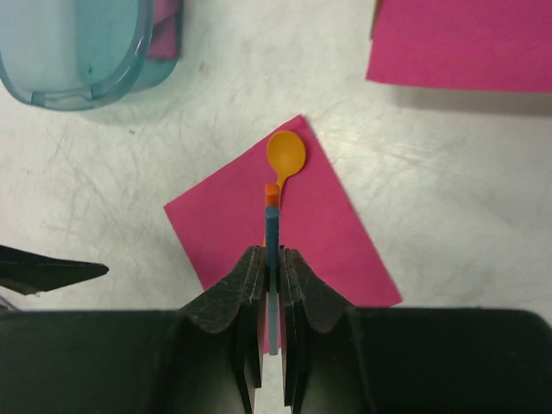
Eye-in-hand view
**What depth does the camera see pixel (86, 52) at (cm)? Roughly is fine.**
About 46 centimeters from the camera.

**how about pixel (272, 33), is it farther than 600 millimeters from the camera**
no

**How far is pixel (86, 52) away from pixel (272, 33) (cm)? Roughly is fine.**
Approximately 29 centimeters.

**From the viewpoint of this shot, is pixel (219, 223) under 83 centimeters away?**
yes

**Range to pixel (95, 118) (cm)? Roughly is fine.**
Around 46 centimeters.

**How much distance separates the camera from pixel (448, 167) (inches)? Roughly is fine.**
11 inches.

